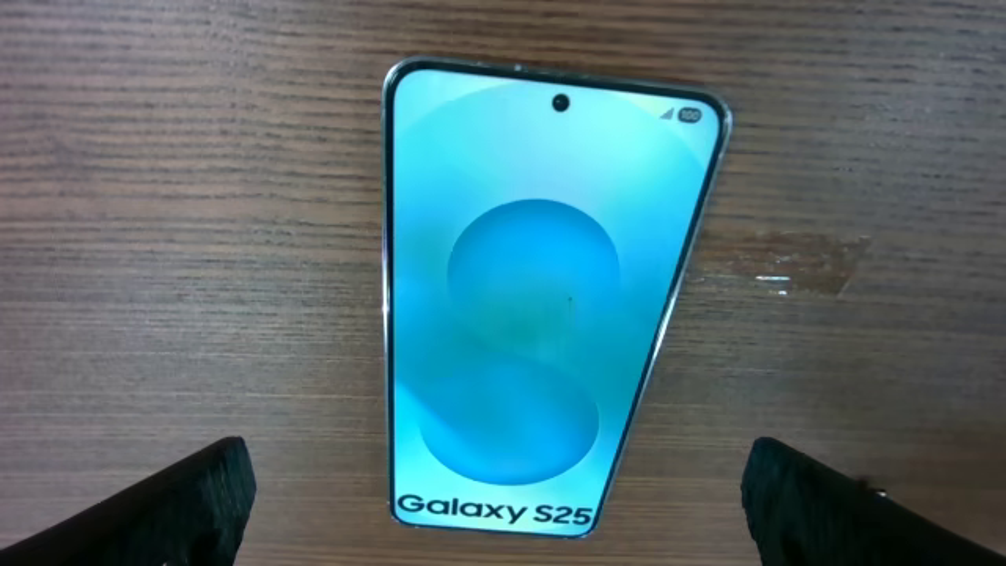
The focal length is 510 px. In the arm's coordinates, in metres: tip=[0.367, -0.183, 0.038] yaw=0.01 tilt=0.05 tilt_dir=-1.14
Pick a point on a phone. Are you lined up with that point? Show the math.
Phone: at (550, 165)
Going straight down, the gripper lands at: (497, 338)
Offset right in the image ≈ 0.011 m
Offset up in the image ≈ 0.045 m
Image right, in the arm's axes = (cos(yaw), sin(yaw)) = (cos(0.01), sin(0.01)) = (1.000, 0.010)
Image up, in the arm's axes = (-sin(yaw), cos(yaw)) = (-0.010, 1.000)
Move = offset right · image right + offset up · image up = 0.011 · (1.000, 0.010) + 0.045 · (-0.010, 1.000) = (0.011, 0.045) m
New position = tip + move = (0.367, -0.183) + (0.011, 0.045) = (0.378, -0.138) m
Length of the move = √(0.011² + 0.045²) = 0.046 m
Lined up (within 0.02 m)? 0.046 ≥ 0.02, so no
